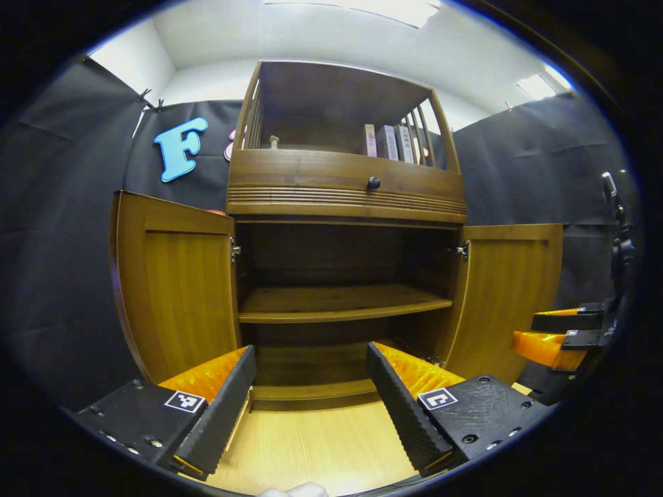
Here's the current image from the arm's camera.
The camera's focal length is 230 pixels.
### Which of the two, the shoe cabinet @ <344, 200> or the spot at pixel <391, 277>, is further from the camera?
spot at pixel <391, 277>

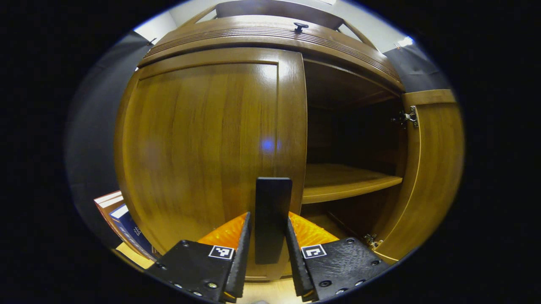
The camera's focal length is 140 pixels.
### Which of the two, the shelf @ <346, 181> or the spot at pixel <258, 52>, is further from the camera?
shelf @ <346, 181>

